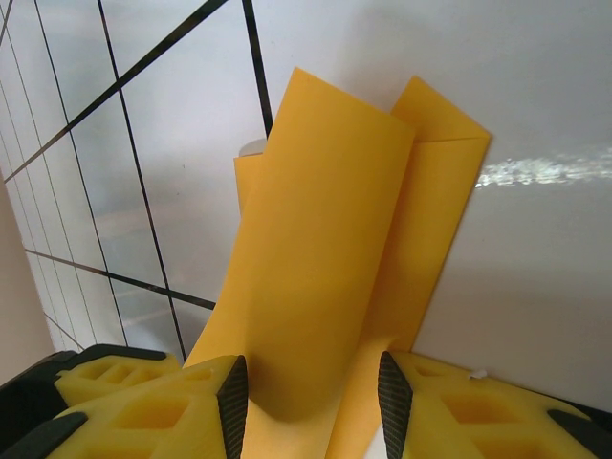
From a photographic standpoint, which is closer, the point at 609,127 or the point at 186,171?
the point at 609,127

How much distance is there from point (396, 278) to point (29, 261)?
0.656 metres

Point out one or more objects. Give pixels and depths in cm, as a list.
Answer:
- paper plane (324, 239): 7.9 cm

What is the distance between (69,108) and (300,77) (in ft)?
0.715

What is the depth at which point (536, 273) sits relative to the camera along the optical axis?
0.064 m

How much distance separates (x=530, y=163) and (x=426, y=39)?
1.14 inches

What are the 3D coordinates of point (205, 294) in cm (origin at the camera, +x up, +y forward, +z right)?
(-2.5, 15.8, -4.2)

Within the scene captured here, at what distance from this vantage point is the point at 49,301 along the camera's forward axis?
1.650ft

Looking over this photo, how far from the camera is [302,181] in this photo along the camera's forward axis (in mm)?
79

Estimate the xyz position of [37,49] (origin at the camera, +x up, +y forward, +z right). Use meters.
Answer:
(0.124, 0.251, -0.180)

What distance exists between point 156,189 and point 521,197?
147 mm

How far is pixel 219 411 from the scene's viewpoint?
0.069m

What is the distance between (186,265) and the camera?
164 mm

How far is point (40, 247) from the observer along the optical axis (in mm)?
444

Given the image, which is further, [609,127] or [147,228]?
[147,228]

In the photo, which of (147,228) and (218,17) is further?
(147,228)

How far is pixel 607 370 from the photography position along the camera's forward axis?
0.060 m

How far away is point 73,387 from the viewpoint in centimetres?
13.4
